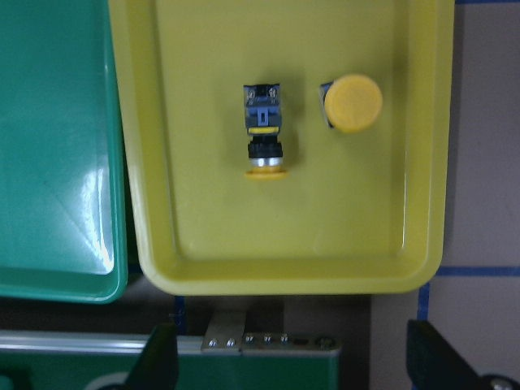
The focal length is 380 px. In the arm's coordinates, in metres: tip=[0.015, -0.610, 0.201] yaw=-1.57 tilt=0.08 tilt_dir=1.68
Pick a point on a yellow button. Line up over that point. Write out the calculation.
Yellow button: pixel (353, 97)
Spot straight below the gripper: (291, 232)
Error right in the picture ~ 0.044 m
Error up in the picture ~ 0.110 m
Picture right, in the arm's axes = (cos(yaw), sin(yaw)) = (cos(-1.57), sin(-1.57)) = (0.001, -1.000)
Picture up, in the arm's axes = (-sin(yaw), cos(yaw)) = (1.000, 0.001)
Move = error right * picture right + error up * picture up = 0.044 * (0.001, -1.000) + 0.110 * (1.000, 0.001) = (0.110, -0.044) m
Target = tip + move = (0.015, -0.610) + (0.110, -0.044) = (0.125, -0.654) m
Length of the move = sqrt(0.110**2 + (-0.044)**2) = 0.118 m
Lined up before the move (within 0.02 m)? 0.118 >= 0.02, so no
